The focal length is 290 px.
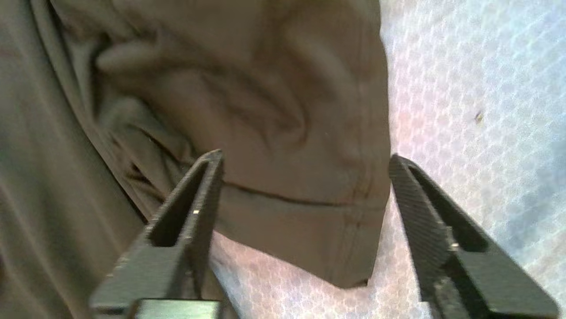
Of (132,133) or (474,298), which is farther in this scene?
(132,133)

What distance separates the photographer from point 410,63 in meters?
0.15

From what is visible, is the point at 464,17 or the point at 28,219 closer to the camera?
the point at 464,17

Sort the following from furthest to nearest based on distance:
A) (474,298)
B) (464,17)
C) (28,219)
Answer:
1. (28,219)
2. (464,17)
3. (474,298)

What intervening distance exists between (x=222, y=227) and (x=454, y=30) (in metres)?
0.17

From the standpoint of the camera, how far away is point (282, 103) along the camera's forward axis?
5.93 inches

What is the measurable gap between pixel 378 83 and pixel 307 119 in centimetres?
4.1

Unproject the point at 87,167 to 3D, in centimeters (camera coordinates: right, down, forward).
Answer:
(-11.4, 0.4, 16.3)

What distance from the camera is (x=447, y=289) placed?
0.08 m

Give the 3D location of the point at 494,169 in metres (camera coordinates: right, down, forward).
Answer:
(0.116, 0.005, 0.156)

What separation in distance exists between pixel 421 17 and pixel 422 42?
13 millimetres

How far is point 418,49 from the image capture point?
152 millimetres

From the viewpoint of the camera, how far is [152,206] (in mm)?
167

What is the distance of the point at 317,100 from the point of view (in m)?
0.15

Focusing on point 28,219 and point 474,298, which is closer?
point 474,298

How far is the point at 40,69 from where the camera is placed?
0.16m

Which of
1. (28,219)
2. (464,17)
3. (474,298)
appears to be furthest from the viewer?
(28,219)

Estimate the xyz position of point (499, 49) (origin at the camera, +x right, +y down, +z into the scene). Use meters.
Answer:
(0.112, -0.058, 0.147)

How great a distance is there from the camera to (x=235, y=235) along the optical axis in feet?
0.58

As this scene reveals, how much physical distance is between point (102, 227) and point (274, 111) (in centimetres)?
12.4

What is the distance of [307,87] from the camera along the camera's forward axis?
14.7 cm

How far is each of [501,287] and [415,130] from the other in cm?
10.6

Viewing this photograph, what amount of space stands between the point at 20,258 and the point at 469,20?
29.9 centimetres
